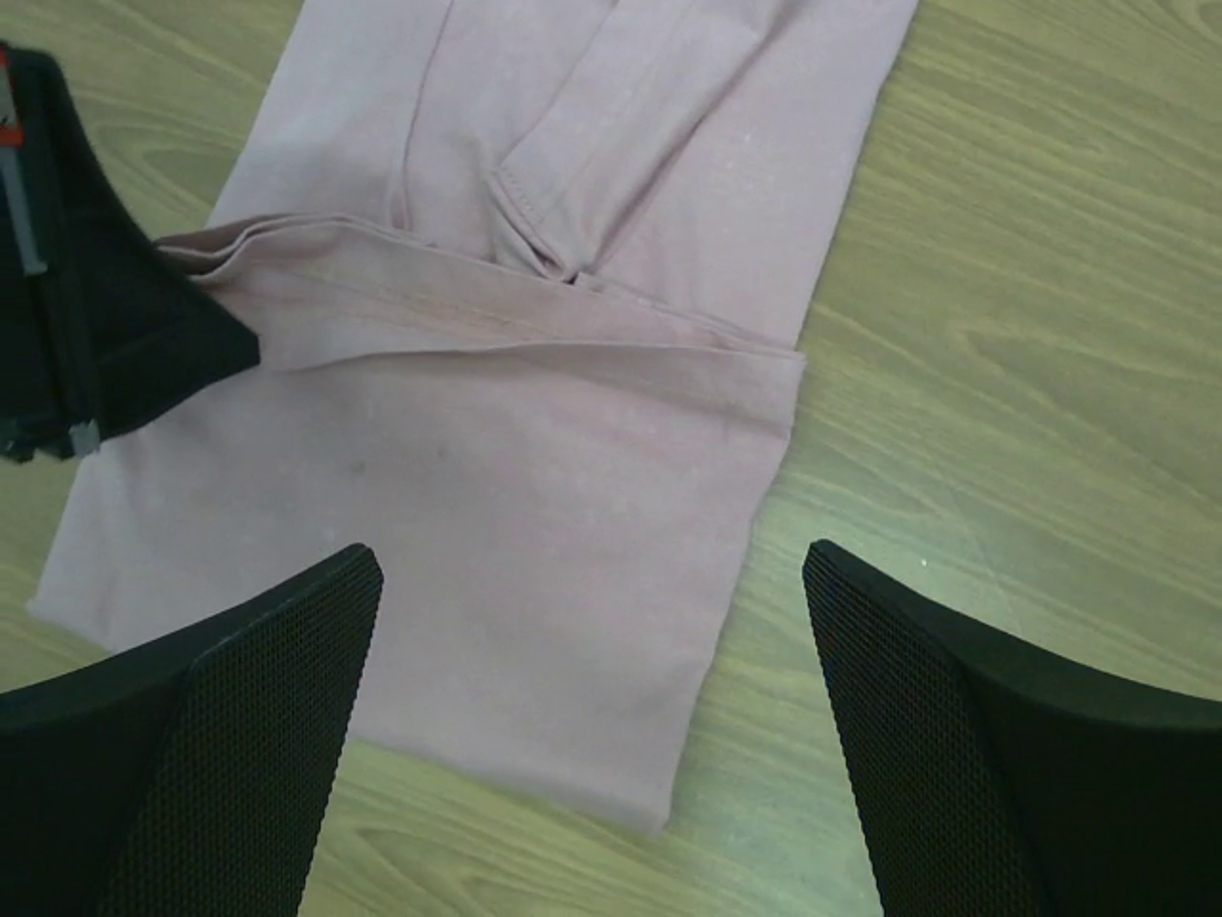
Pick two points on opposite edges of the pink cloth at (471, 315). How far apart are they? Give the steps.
True size ≈ 23.5 cm
Endpoints: (207, 230), (790, 418)
Apparent size = √((790 − 207)² + (418 − 230)²) = 613 px
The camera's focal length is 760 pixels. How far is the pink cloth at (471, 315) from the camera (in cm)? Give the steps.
Depth = focal length × true size / apparent size = 760 × 23.5 / 613 = 29.1 cm
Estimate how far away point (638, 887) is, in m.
0.289
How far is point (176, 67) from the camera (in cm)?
31.4
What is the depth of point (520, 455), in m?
0.297
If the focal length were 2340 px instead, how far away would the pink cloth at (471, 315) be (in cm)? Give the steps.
Depth = focal length × true size / apparent size = 2340 × 23.5 / 613 = 89.7 cm
